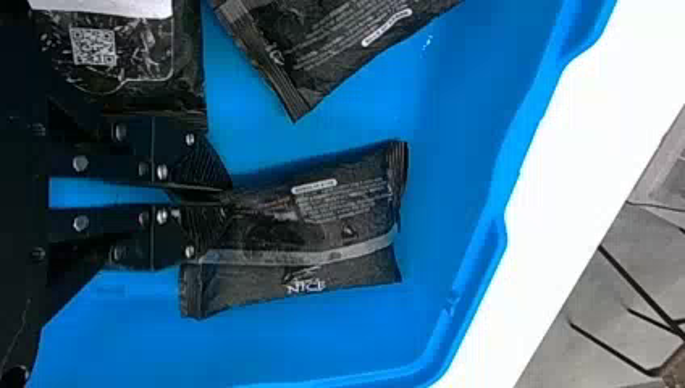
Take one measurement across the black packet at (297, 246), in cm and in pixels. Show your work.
Actual span ≈ 7.4 cm
Edge pixels: (283, 169), (306, 293)
Span in the image = √((306 - 283)² + (293 - 169)²) = 126 px
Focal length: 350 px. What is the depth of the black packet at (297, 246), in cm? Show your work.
Distance from the camera = focal length × actual span / span in the image = 350 × 7.4 / 126 = 20.6 cm
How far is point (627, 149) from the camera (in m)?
0.26
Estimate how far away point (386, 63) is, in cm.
18.6
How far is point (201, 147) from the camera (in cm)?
15.6
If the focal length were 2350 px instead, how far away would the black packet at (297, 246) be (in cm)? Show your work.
Distance from the camera = focal length × actual span / span in the image = 2350 × 7.4 / 126 = 138.0 cm
